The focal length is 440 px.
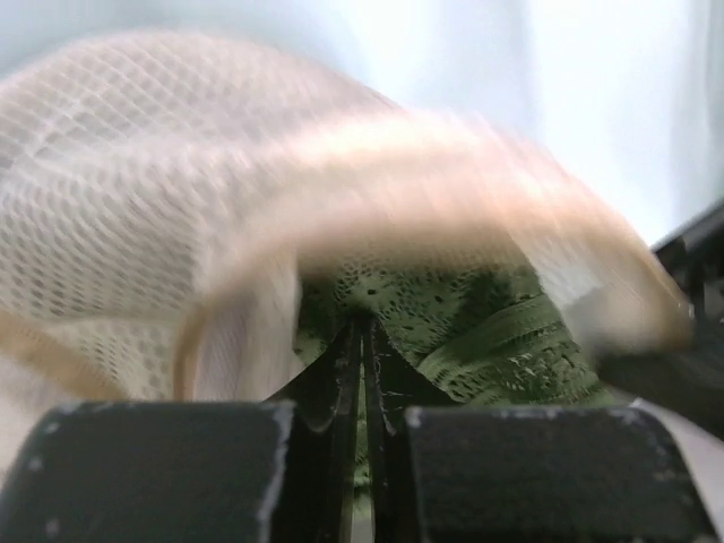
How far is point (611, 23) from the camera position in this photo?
0.24 meters

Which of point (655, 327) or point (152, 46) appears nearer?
point (655, 327)

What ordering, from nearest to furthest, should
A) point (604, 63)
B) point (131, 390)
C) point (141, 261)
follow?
1. point (141, 261)
2. point (131, 390)
3. point (604, 63)

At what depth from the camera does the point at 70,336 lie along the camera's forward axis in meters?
0.15

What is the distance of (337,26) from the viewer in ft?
0.55

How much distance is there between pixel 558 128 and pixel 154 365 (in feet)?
0.74

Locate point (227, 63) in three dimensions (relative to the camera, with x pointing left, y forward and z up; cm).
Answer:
(4.1, 13.8, 6.3)

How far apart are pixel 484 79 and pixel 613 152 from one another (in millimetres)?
116

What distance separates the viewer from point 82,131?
0.13 meters

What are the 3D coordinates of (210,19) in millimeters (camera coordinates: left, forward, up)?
(49, 145, 81)

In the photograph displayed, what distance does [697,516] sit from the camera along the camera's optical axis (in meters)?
0.03

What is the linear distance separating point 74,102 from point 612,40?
260 millimetres

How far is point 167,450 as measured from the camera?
0.03 metres

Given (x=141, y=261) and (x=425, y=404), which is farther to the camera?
(x=141, y=261)

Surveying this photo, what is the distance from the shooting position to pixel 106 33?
13.4cm

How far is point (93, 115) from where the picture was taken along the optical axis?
132 millimetres
